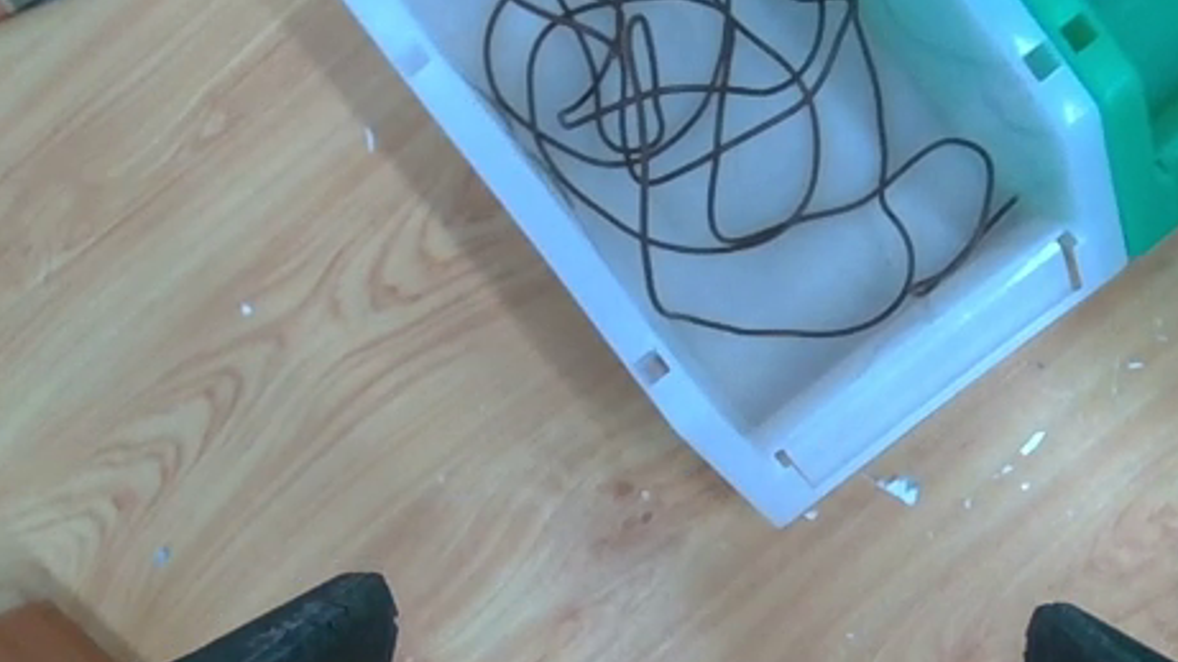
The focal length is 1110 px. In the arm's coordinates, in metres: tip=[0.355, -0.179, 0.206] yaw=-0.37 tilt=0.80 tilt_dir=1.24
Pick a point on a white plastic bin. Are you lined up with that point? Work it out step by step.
White plastic bin: at (790, 407)
Going straight down, the gripper lands at: (735, 484)
Gap right in the image ≈ 0.015 m
Gap up in the image ≈ 0.024 m
Image right, in the arm's axes = (cos(yaw), sin(yaw)) = (cos(-0.37), sin(-0.37)) = (0.932, -0.362)
Image up, in the arm's axes = (-sin(yaw), cos(yaw)) = (0.362, 0.932)
Move = gap right · image right + gap up · image up = 0.015 · (0.932, -0.362) + 0.024 · (0.362, 0.932) = (0.023, 0.017) m
New position = tip + move = (0.355, -0.179) + (0.023, 0.017) = (0.378, -0.162) m
Distance to move = √(0.023² + 0.017²) = 0.029 m
Lined up (within 0.02 m)? 0.029 ≥ 0.02, so no
